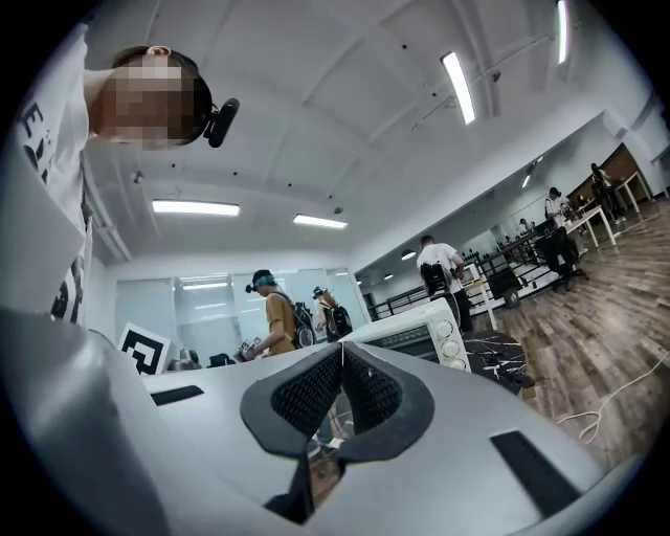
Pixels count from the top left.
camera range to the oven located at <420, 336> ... 0.63 m.
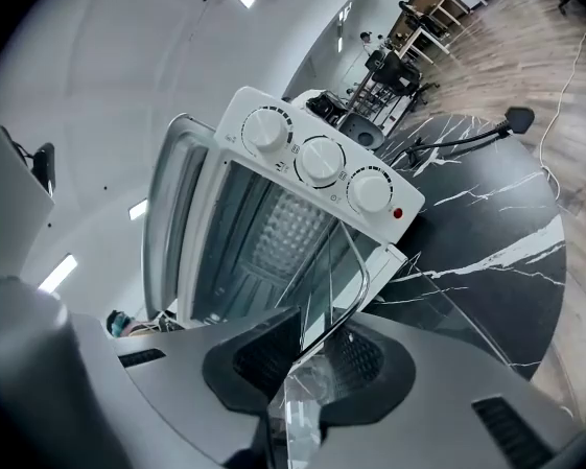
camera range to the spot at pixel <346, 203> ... 0.16 m.
